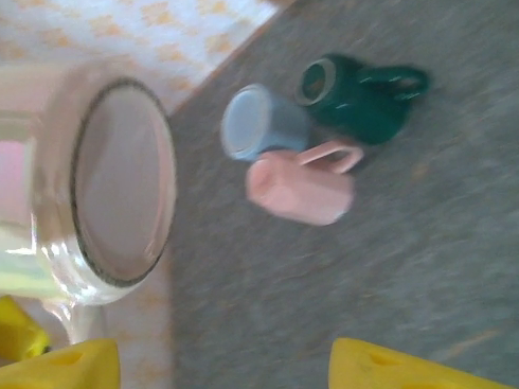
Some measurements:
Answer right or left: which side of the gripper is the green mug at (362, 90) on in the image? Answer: Right
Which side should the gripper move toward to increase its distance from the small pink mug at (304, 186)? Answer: Left
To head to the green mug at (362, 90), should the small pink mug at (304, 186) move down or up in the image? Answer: Up
